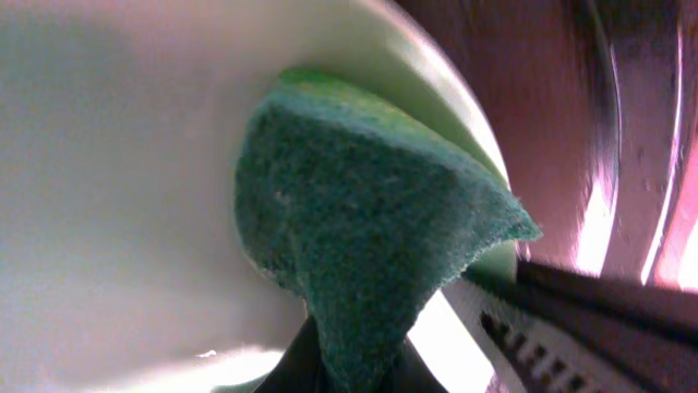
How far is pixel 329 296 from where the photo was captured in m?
0.072

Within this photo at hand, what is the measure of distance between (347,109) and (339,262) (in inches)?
1.32

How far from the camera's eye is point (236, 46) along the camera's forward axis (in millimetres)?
73

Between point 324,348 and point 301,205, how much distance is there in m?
0.029

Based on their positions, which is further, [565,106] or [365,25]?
[565,106]

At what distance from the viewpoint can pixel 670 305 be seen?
0.069 meters

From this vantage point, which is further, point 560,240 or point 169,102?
point 560,240

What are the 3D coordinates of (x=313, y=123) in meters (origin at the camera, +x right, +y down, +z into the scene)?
(-0.008, -0.016, 0.077)

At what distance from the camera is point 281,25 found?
7.4cm

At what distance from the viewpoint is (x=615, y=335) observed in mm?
67

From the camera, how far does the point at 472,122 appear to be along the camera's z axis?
0.343ft

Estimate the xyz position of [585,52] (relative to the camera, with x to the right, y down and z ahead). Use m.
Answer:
(0.081, -0.050, 0.121)

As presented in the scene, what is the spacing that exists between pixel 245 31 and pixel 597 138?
14.2 cm

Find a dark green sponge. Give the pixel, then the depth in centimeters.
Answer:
[360,218], 7.4 centimeters

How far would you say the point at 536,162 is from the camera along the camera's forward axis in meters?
0.129

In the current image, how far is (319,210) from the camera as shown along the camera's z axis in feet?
0.246

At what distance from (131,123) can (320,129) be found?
37 mm

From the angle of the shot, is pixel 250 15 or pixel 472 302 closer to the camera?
pixel 250 15
